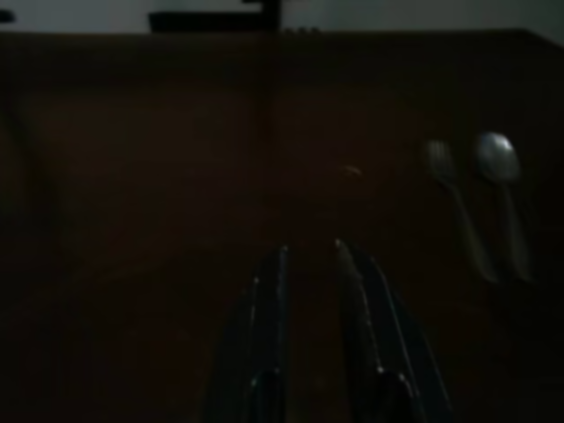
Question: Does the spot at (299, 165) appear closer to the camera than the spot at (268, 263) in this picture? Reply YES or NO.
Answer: NO

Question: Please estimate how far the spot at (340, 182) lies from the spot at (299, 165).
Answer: 1.6 in

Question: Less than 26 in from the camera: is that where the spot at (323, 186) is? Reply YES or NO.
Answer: YES

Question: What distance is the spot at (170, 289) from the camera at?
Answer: 8.6 in

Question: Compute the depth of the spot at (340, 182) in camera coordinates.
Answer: 11.9 in

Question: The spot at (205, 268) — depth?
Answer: 9.1 in

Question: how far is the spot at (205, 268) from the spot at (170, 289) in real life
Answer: 1.0 in

